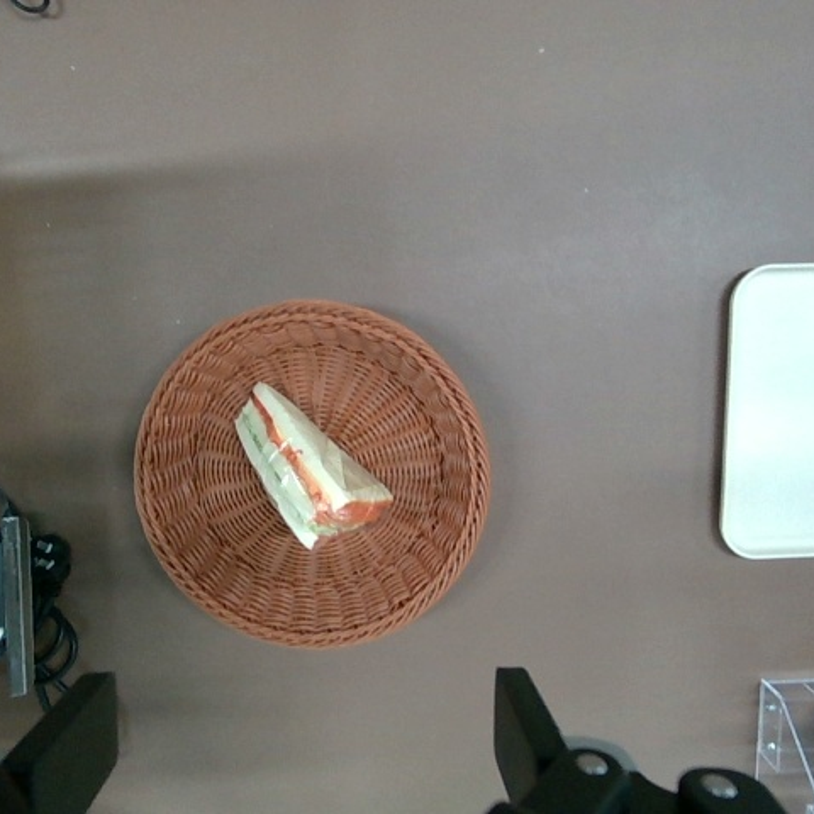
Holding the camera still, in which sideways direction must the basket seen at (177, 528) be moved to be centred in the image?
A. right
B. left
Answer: A. right
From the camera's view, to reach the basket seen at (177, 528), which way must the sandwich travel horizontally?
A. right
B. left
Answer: B. left
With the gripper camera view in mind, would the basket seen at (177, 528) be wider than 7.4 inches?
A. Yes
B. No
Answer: A. Yes
